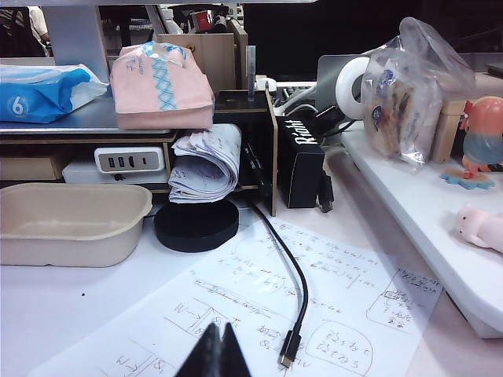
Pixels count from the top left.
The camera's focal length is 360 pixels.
[request] Is the box at <301, 156> further left than the gripper is? Format: JSON
[reply] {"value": false}
[request] Is the box at <301, 156> still farther away than 30 inches along the line the tool tip is pointing? Format: JSON
[reply] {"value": false}
